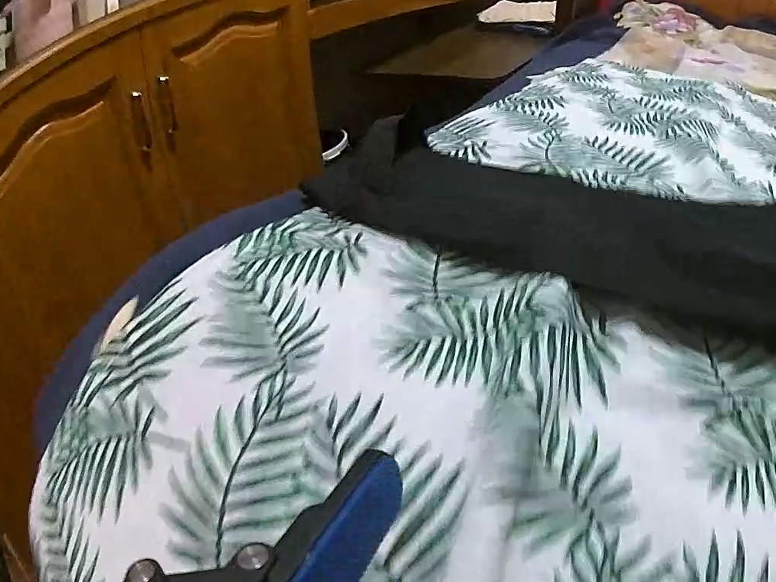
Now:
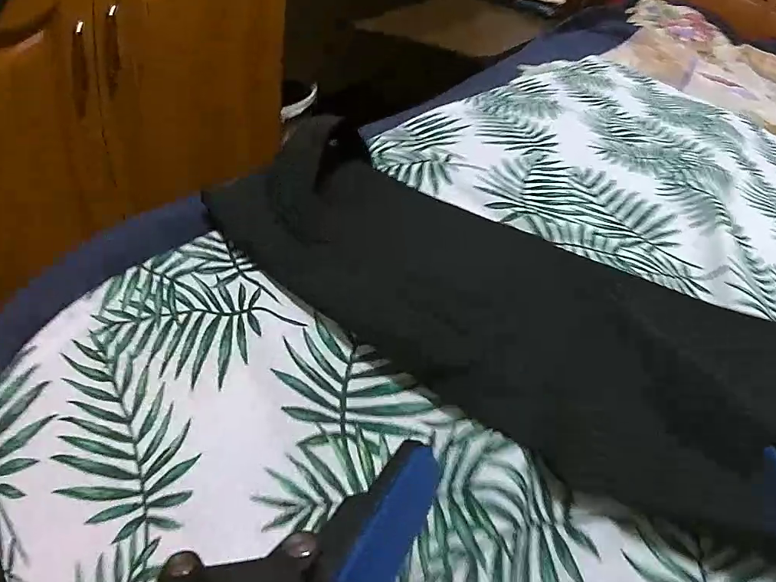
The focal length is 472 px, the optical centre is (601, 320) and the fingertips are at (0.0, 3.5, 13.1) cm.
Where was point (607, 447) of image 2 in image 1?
[624, 277]
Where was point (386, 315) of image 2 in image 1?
[461, 230]
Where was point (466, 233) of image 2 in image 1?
[510, 180]
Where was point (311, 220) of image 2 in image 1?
[393, 186]
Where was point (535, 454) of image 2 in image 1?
[575, 286]
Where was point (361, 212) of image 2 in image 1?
[429, 177]
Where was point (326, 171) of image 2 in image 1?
[398, 154]
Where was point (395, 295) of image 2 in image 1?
[465, 217]
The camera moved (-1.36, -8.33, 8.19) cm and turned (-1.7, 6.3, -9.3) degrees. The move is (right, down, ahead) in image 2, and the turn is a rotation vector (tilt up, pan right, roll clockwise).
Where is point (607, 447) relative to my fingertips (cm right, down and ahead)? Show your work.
Same point in image 1: (624, 277)
Lens distortion: small
Without the rotation = (624, 277) rotated by (1.7, -6.3, 9.3) degrees = (580, 263)
Shift in y = 263 − 447 = -184 px
Pixels from centre = 263 − 320 = -57 px
Depth = (focal length × move down − pixels from centre × move ahead) ÷ shift = (472 × (-8.33) − (-57) × 8.19) ÷ (-184) = (-3931.76 − (-466.83)) ÷ (-184) = -3464.93 ÷ (-184) = 18.8 cm
Right of the camera = (x − centre x) × depth ÷ focal length = (607 − 601) × 18.8 ÷ 472 = 0.2 cm
Down from the camera = (y − centre y) × depth ÷ focal length = (447 − 320) × 18.8 ÷ 472 = 5.1 cm
From the fingertips = (right, down, depth) − fingertips = (0.2, 5.1, 18.8) − (0.0, 3.5, 13.1) = (0.2, 1.6, 5.7) cm
Would the fingertips close on that exact spot? no
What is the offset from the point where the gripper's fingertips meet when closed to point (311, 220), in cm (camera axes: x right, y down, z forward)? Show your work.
Same point in image 1: (393, 186)
Lens distortion: too large to triangulate
Depth ≈ 22.1 cm
Right of the camera ≈ -16.0 cm
Down from the camera ≈ -5.5 cm
From the fingertips = (right, down, depth) − fingertips = (-16.0, -5.5, 22.1) − (0.0, 3.5, 13.1) = (-16.0, -9.0, 9.0) cm
Would the fingertips close on that exact spot? no
